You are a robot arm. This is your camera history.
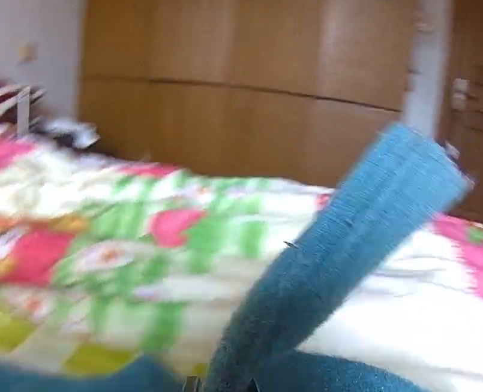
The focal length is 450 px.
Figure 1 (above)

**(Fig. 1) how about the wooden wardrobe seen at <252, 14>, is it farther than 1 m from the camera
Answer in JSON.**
{"answer": true}

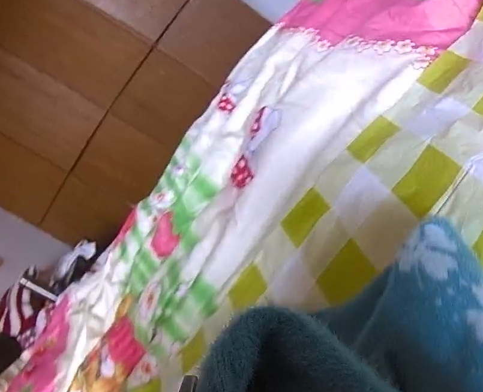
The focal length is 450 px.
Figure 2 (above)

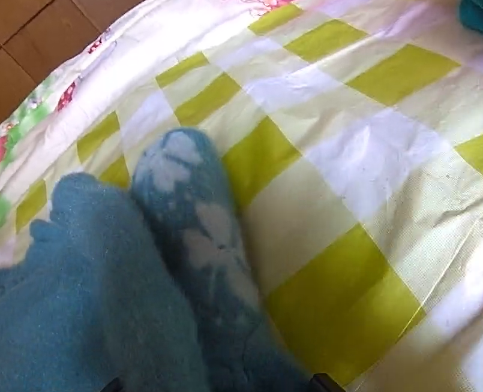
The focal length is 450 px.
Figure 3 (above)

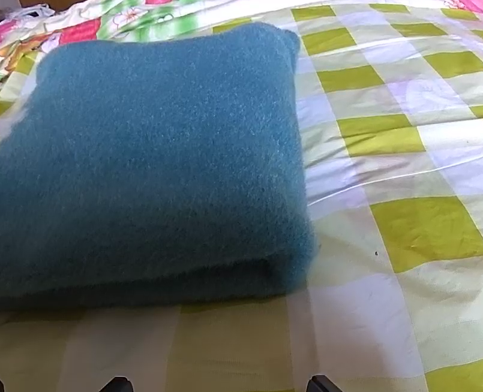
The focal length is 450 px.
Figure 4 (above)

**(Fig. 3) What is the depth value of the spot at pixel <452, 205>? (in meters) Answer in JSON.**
{"answer_m": 0.16}

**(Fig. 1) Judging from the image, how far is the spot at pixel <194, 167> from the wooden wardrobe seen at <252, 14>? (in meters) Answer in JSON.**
{"answer_m": 0.80}

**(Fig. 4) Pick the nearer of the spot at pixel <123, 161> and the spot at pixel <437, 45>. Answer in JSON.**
{"answer": "spot at pixel <123, 161>"}

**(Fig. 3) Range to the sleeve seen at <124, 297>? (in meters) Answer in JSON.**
{"answer_m": 0.14}

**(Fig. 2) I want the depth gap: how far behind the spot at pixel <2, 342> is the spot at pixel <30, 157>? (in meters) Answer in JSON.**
{"answer_m": 0.73}

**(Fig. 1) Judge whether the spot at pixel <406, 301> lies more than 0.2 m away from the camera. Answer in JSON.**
{"answer": true}

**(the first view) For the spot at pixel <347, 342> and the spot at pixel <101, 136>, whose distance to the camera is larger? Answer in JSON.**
{"answer": "spot at pixel <101, 136>"}

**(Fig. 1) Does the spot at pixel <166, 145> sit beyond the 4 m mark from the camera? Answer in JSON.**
{"answer": false}

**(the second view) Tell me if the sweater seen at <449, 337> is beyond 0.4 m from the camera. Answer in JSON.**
{"answer": false}

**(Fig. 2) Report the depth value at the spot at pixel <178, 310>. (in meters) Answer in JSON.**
{"answer_m": 0.59}

